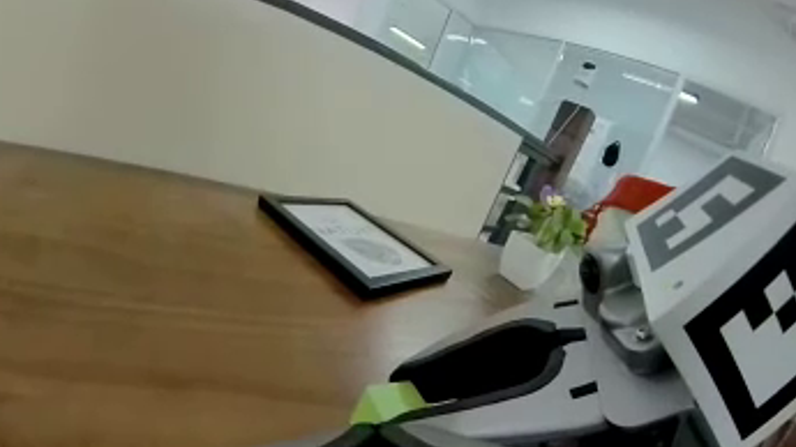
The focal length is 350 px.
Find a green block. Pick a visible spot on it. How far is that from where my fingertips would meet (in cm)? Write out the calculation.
Where the fingertips would meet: at (398, 412), depth ≈ 11.0 cm
Green block: at (384, 406), depth ≈ 16.3 cm
Ahead = object depth − fingertip depth = 16.3 − 11.0 = 5.3 cm
Right of the fingertips ≈ -0.4 cm
Down from the fingertips ≈ 2.3 cm
Total distance = √(ahead² + right² + down²) = √(5.3² + (-0.4)² + 2.3²) = 5.8 cm
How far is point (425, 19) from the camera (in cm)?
347.9
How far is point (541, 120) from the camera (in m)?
3.286
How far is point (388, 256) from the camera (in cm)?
39.1
